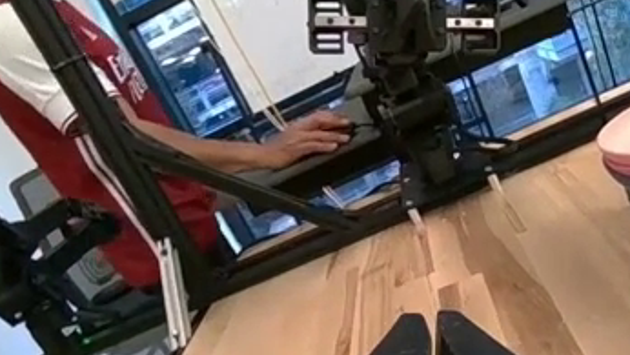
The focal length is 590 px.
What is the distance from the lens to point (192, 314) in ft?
2.701

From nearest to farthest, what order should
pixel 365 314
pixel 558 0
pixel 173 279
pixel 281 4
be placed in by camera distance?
pixel 365 314
pixel 173 279
pixel 558 0
pixel 281 4

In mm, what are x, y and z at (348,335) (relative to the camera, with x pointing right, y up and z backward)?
(32, -149, -546)

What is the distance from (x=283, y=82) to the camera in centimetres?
373.0

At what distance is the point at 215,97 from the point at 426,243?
332.0 centimetres

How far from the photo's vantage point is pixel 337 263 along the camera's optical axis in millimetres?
742

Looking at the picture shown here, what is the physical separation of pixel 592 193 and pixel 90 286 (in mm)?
732

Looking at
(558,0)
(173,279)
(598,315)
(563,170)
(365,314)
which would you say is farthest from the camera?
(558,0)

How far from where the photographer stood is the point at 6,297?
2.804ft

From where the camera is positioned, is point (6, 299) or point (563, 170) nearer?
point (563, 170)

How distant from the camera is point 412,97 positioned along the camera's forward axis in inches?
28.47

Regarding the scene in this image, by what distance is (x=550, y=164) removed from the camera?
2.338 feet

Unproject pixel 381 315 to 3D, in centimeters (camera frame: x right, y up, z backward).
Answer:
(6.4, -13.2, -55.0)

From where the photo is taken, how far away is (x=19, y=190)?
269.1 cm

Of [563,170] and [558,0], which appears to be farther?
[558,0]

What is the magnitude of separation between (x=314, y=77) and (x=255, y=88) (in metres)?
0.374

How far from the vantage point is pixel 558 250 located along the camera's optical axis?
0.504 m

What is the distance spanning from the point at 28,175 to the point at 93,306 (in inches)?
79.22

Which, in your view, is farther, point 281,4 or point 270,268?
point 281,4

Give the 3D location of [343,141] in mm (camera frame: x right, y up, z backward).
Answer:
(57, 68, -1140)

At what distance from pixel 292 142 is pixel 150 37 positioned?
2.972m

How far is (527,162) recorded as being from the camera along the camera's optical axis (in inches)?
29.21

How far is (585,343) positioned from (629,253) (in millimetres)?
114
